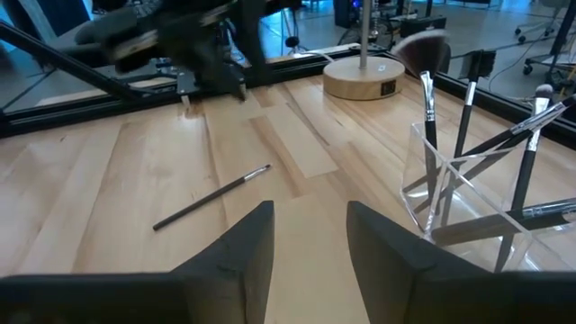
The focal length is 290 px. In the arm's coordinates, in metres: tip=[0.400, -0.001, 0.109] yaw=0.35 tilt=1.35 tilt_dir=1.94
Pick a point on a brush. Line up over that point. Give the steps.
Brush: pixel (544, 91)
Where the gripper would land: below the picture
Error right in the picture ≈ 0.173 m
Error up in the picture ≈ 0.118 m
Picture right, in the arm's axes = (cos(yaw), sin(yaw)) = (cos(0.35), sin(0.35)) = (0.939, 0.343)
Picture up, in the arm's axes = (-sin(yaw), cos(yaw)) = (-0.343, 0.939)
Move = error right × picture right + error up × picture up = 0.173 × (0.939, 0.343) + 0.118 × (-0.343, 0.939) = (0.122, 0.170) m
New position = tip + move = (0.400, -0.001) + (0.122, 0.170) = (0.522, 0.169) m
Length of the move = √(0.122² + 0.170²) = 0.209 m
Lined up to begin with (within 0.02 m)? 0.209 ≥ 0.02, so no
